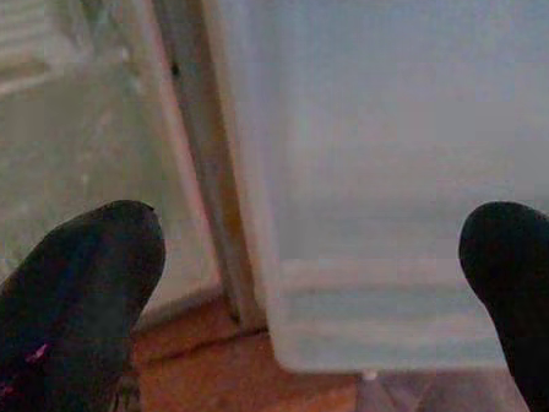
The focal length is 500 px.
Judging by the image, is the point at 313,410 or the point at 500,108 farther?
the point at 313,410

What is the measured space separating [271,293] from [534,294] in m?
0.25

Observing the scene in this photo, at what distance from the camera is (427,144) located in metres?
0.33

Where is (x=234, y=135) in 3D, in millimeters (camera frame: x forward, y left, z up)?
(243, 19, 34)

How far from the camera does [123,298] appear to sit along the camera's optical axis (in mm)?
82

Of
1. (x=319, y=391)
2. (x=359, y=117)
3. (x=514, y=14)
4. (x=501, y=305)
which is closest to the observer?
(x=501, y=305)

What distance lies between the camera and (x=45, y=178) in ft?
1.53

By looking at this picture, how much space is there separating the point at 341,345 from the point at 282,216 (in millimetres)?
124

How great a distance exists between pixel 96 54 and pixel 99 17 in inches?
1.30

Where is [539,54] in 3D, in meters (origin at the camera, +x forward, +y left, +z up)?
(0.282, -0.153, 0.087)

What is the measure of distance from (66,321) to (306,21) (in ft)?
0.79

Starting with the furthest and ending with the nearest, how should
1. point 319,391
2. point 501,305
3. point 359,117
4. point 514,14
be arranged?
point 319,391, point 359,117, point 514,14, point 501,305

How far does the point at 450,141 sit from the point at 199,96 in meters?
0.17

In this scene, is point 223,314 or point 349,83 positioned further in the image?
point 223,314

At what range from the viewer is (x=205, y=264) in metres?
0.51

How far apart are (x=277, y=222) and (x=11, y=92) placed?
260 millimetres

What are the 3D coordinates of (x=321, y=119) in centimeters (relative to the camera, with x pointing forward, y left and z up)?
(32.1, -3.0, 5.6)

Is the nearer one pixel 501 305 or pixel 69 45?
pixel 501 305

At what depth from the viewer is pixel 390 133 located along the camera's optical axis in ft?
1.07

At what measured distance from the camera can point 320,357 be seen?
364 mm

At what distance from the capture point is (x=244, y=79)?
21.8 centimetres

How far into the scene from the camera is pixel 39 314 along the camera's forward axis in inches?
2.46

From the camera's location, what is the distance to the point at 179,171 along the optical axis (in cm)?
41.3
